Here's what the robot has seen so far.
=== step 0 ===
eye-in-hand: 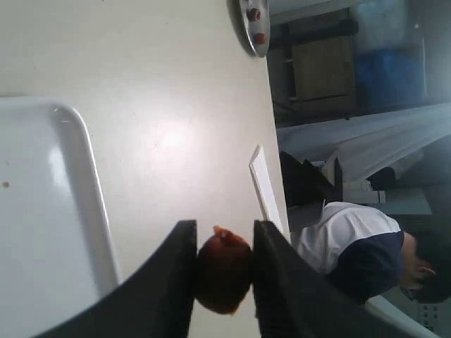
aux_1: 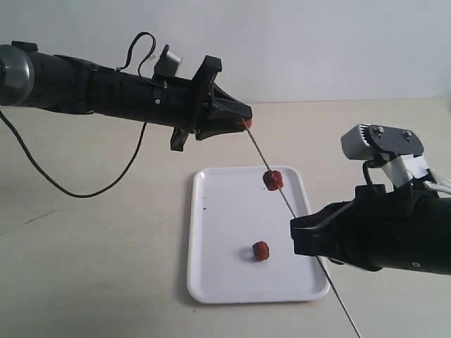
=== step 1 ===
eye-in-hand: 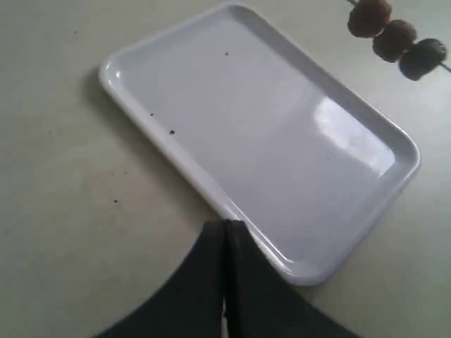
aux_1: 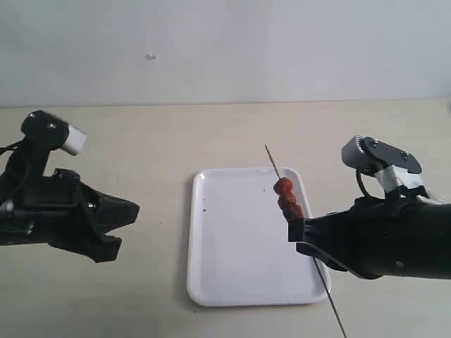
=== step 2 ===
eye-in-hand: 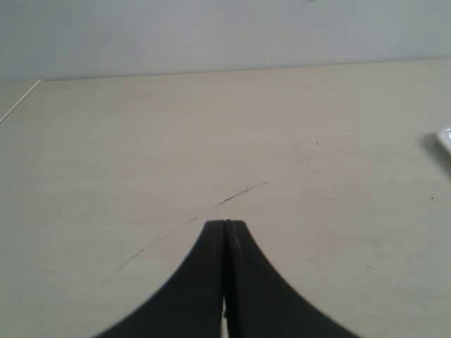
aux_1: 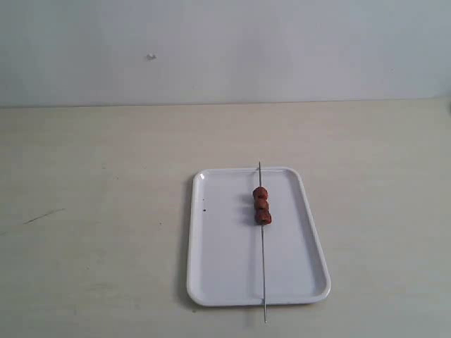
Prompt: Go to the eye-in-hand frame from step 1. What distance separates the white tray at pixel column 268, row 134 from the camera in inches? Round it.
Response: 12 inches

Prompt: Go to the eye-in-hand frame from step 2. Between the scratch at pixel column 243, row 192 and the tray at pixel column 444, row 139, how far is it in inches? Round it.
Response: 10 inches

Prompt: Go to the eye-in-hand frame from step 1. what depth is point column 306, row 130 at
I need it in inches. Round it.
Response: 13 inches

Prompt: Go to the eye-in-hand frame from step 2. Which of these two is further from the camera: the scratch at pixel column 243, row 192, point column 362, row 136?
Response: Point column 362, row 136

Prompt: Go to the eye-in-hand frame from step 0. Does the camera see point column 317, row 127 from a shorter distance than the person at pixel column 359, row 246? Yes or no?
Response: No

